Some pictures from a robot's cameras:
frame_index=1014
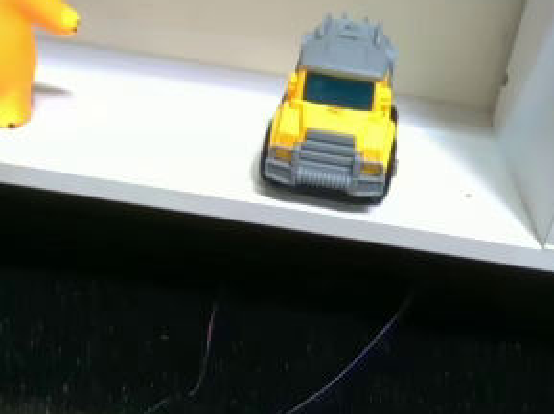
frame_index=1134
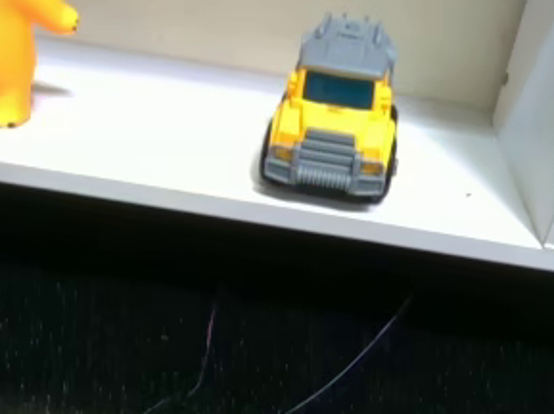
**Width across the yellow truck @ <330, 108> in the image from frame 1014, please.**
5.1 cm.

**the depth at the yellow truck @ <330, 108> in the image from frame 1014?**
27.6 cm.

